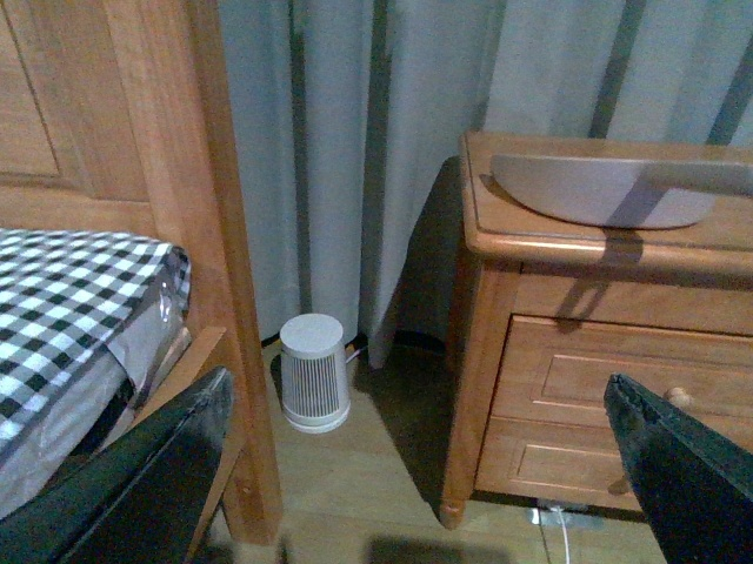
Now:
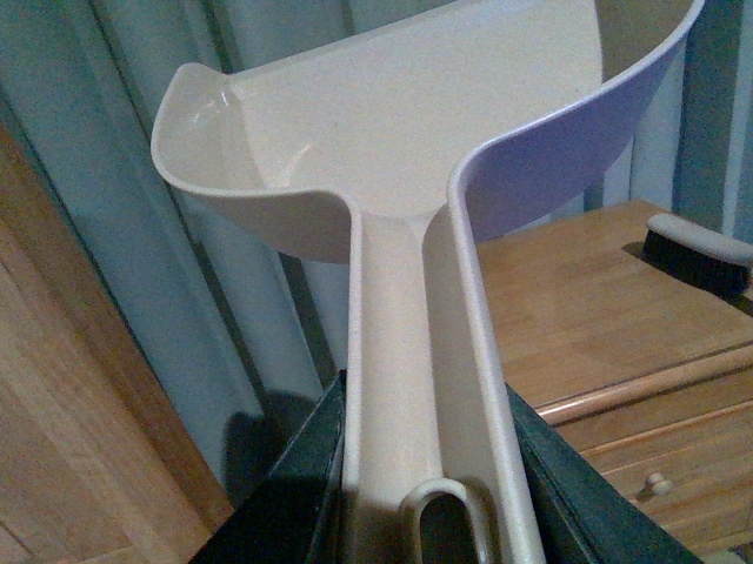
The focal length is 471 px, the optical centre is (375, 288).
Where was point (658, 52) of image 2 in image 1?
out of view
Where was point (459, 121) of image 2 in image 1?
out of view
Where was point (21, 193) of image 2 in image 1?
out of view
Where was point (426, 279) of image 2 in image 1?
out of view
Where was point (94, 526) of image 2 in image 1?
[119, 154]
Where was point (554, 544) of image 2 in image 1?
on the gripper
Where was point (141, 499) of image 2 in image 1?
[169, 135]
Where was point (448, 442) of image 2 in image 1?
out of view
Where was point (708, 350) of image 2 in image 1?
out of view
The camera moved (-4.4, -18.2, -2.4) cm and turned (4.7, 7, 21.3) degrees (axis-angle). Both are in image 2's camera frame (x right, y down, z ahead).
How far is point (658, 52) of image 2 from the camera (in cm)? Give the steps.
Same point in image 1: out of view, so can't triangulate
Depth by eye ≈ 10.5 cm
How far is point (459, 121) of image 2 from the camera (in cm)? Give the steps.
Same point in image 1: out of view, so can't triangulate
Depth by eye ≈ 21.7 cm
